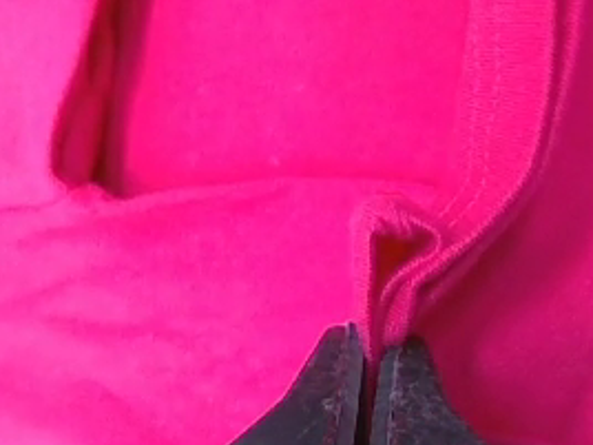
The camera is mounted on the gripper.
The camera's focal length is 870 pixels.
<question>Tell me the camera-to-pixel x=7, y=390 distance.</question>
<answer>275 mm</answer>
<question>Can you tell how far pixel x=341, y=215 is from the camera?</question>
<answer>211 mm</answer>
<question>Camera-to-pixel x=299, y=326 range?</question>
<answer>216 mm</answer>
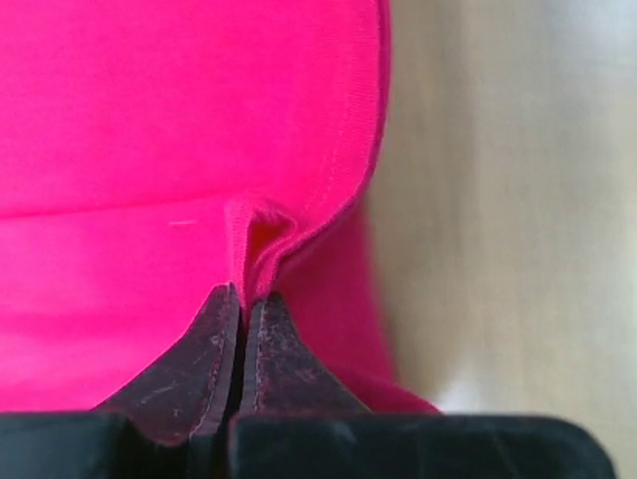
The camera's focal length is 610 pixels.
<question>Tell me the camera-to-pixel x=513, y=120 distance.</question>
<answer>201 mm</answer>
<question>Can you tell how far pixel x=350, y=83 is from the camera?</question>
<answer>205 mm</answer>
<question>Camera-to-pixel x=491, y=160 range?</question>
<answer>204 mm</answer>
